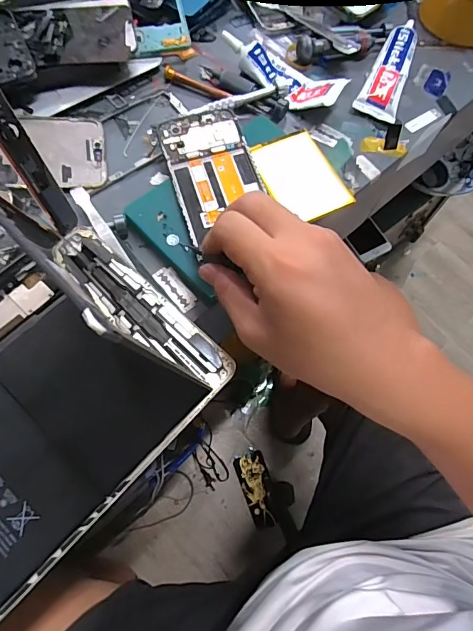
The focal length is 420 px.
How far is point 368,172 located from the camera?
0.402 metres

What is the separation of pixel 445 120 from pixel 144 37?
31.6 centimetres

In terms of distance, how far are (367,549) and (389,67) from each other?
485 millimetres

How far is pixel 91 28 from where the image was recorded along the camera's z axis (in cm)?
39.2

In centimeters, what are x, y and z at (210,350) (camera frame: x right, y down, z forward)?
(-1.9, 2.5, 30.5)

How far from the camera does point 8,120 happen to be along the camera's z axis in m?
0.256

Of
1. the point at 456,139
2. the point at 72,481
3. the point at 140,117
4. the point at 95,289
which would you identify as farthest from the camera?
the point at 456,139

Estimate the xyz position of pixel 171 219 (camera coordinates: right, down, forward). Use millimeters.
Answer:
(-53, -79, 346)

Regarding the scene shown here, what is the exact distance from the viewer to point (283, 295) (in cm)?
22.5

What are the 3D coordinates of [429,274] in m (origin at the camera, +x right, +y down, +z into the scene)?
(0.550, -0.117, 1.202)

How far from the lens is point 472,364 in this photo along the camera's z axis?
111.3cm

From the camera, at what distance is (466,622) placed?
257 mm

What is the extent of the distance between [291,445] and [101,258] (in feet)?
2.581

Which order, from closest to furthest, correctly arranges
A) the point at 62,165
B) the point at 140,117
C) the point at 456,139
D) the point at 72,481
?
the point at 72,481 < the point at 62,165 < the point at 140,117 < the point at 456,139

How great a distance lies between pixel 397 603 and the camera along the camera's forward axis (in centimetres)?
34.9

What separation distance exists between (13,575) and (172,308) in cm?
18.9

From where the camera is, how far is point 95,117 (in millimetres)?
393

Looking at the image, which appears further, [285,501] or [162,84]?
[285,501]

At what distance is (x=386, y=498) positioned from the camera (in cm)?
49.4

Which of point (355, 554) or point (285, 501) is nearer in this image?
point (355, 554)

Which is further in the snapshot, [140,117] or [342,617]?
[140,117]

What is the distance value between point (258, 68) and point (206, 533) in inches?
34.71

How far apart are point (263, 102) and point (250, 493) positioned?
2.652 feet
